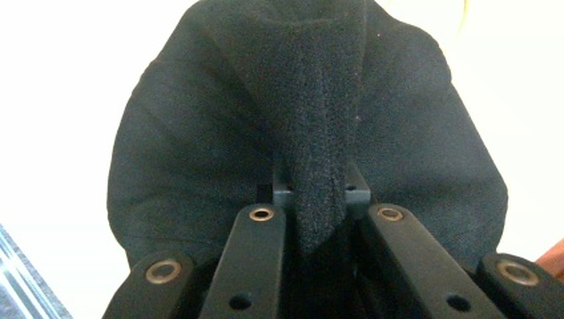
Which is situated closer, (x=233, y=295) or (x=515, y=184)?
(x=233, y=295)

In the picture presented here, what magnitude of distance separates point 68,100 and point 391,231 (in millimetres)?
347

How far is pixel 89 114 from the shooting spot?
29.8 cm

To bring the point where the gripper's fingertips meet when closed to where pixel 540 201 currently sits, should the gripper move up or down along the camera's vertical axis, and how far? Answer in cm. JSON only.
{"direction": "down", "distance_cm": 3.4}

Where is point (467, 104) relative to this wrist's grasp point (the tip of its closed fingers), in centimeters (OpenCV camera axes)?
(17.9, -6.4, 17.9)

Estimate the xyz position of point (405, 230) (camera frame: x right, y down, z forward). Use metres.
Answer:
(0.029, 0.017, 0.069)

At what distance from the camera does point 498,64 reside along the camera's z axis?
0.293 m

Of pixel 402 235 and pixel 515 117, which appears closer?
pixel 402 235

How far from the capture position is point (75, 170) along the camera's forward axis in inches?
11.66

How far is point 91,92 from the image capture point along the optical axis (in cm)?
29.8

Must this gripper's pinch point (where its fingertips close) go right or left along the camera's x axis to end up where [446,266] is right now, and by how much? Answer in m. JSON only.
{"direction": "right", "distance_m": 0.023}

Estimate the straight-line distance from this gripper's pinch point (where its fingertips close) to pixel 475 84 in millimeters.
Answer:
273

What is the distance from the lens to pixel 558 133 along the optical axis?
0.290 m

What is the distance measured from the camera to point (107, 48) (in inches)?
11.78

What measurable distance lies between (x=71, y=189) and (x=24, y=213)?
2.12 inches

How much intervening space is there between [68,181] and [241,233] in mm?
309

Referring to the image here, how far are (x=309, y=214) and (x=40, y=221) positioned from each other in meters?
0.338

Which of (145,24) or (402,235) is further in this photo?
(145,24)

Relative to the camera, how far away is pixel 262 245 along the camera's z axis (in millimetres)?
65

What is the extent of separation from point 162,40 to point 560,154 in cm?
42.2

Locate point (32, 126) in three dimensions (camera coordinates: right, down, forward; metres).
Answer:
(-0.259, -0.034, 0.297)

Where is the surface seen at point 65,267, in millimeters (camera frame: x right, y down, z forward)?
(-221, 111, 293)

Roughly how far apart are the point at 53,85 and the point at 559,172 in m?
0.524

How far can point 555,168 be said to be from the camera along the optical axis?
288 mm

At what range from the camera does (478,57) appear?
29.4 cm
